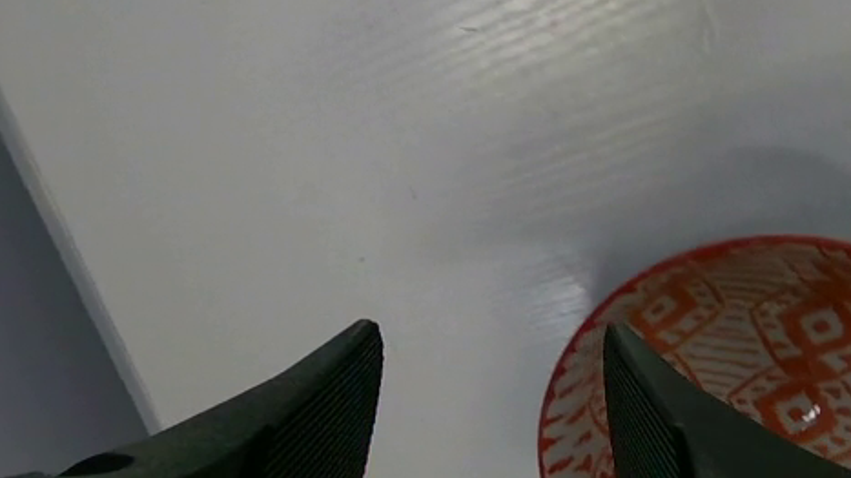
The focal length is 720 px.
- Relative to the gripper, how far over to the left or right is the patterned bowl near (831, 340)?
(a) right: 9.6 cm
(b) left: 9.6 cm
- a
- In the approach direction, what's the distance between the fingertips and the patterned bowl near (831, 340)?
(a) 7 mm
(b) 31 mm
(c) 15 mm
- b
